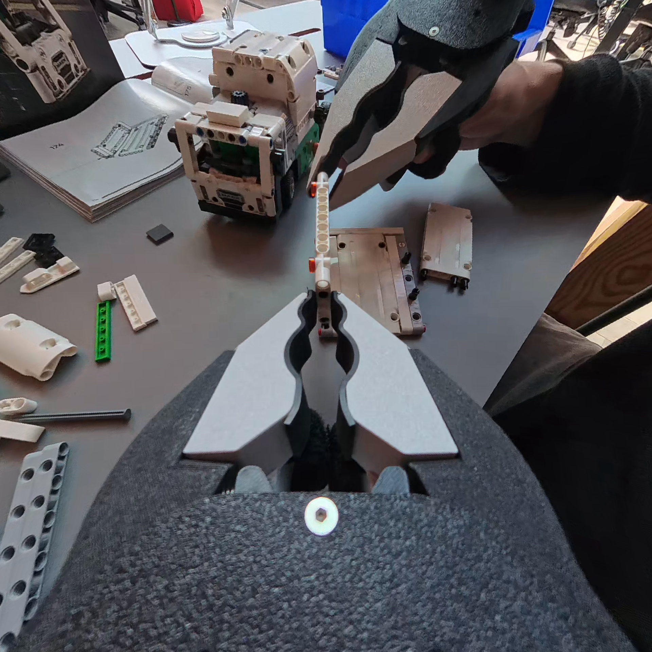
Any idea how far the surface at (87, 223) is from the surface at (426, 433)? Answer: 31.5 centimeters
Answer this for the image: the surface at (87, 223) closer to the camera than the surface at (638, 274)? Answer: yes
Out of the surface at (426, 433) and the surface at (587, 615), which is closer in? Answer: the surface at (587, 615)
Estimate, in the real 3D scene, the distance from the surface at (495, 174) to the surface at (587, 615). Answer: 35.5 centimeters
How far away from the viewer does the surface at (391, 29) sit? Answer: 17.3 centimeters
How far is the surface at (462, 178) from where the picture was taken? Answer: 29.9 centimeters
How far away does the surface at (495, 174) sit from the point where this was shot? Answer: 29.3 centimeters
